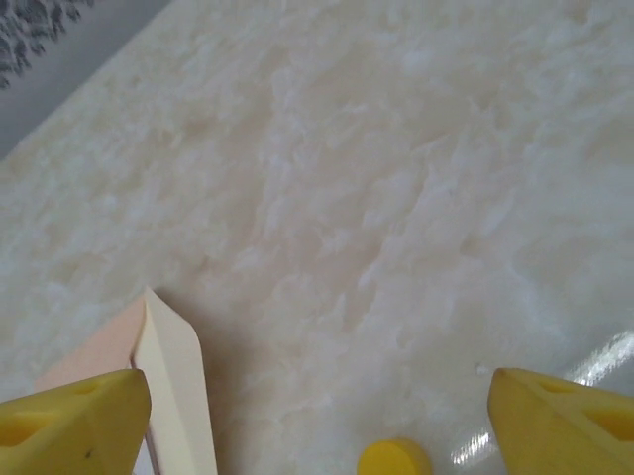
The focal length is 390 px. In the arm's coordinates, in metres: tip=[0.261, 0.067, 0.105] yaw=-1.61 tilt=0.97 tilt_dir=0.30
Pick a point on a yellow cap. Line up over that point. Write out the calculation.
Yellow cap: at (397, 455)
Going straight down, the gripper lands at: (415, 404)
Gap right in the picture ≈ -0.003 m
Gap up in the picture ≈ -0.019 m
Picture right, in the arm's axes = (cos(yaw), sin(yaw)) = (cos(-1.61), sin(-1.61)) = (-0.039, -0.999)
Picture up, in the arm's axes = (-sin(yaw), cos(yaw)) = (0.999, -0.039)
Move = gap right × picture right + gap up × picture up = -0.003 × (-0.039, -0.999) + (-0.019) × (0.999, -0.039) = (-0.019, 0.004) m
Target = tip + move = (0.261, 0.067) + (-0.019, 0.004) = (0.242, 0.071) m
Length of the move = √((-0.019)² + 0.004²) = 0.019 m
Already lined up (within 0.02 m)? 0.019 < 0.02, so yes
